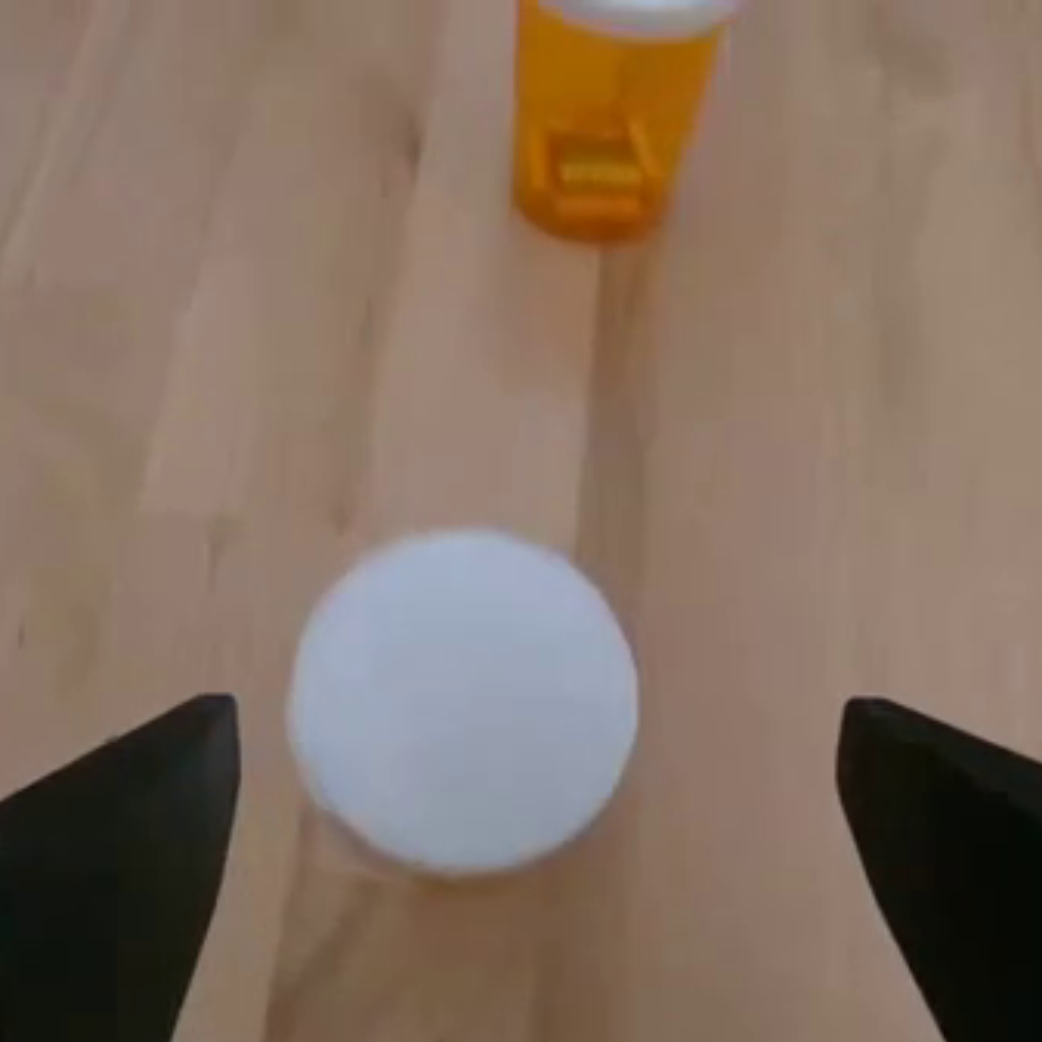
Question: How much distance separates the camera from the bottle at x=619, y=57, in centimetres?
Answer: 19.3 centimeters.

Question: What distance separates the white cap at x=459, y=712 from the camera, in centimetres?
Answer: 12.1 centimeters.

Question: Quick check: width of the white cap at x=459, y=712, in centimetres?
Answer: 4.2 centimeters.

